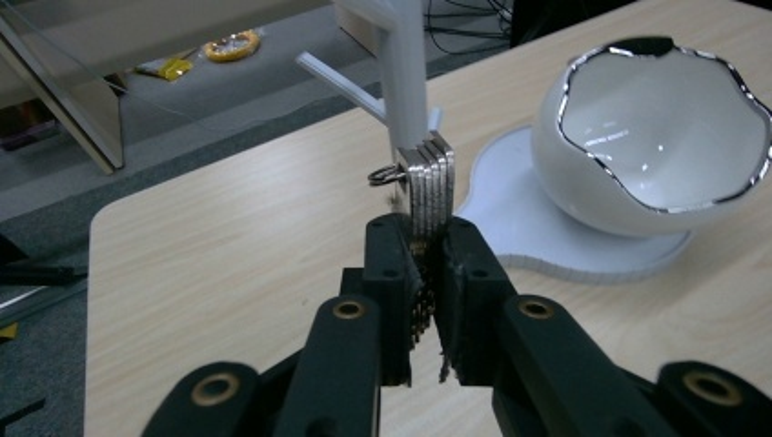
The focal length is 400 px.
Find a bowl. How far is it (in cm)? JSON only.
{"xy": [652, 141], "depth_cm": 29.3}
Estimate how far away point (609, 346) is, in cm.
24.7
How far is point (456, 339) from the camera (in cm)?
8.3
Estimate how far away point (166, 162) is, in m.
1.325
